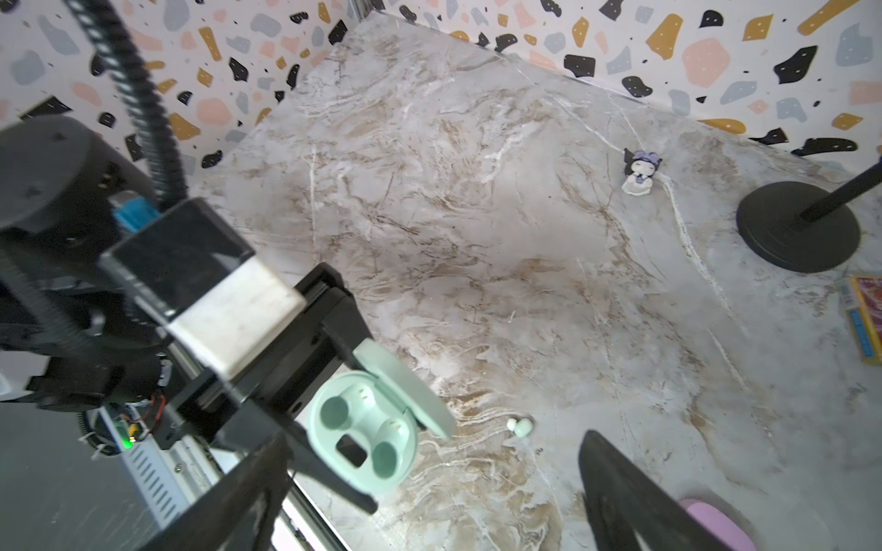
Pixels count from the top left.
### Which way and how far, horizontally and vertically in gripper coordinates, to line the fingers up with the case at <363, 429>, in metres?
left 0.034 metres, down 0.045 metres

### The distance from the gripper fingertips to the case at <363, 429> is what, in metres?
0.070 metres

